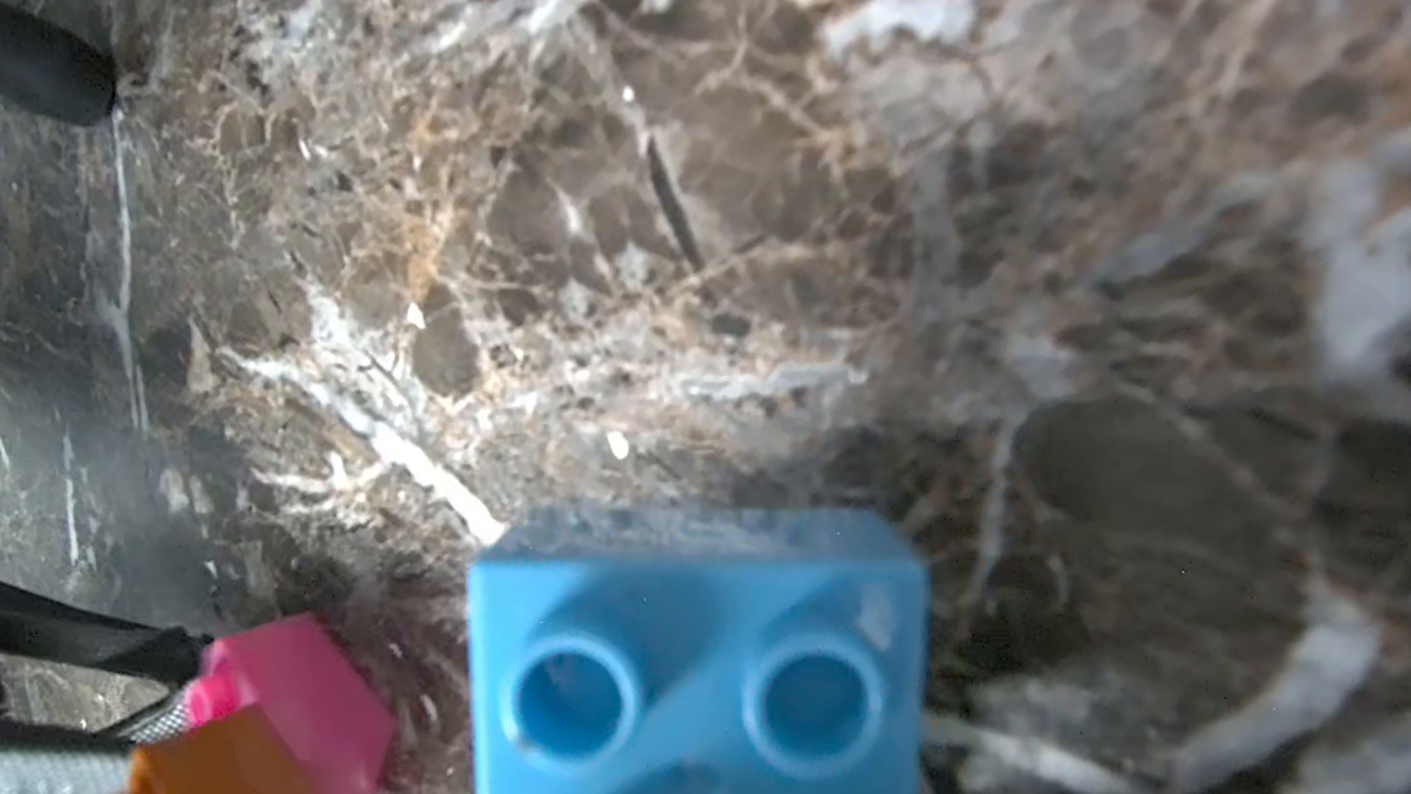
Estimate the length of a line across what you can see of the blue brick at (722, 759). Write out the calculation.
Actual size ≈ 3.6 cm
Opposite edges: (475, 759), (918, 759)
Apparent size = 918 − 475 = 443 px
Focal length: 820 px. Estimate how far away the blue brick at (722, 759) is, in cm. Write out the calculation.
Distance = focal length × actual size / apparent size = 820 × 3.6 / 443 = 6.7 cm
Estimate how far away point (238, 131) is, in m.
0.16
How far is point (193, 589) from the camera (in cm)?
20.0
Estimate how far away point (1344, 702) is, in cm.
6.9
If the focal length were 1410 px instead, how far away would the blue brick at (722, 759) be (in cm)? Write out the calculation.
Distance = focal length × actual size / apparent size = 1410 × 3.6 / 443 = 11.5 cm
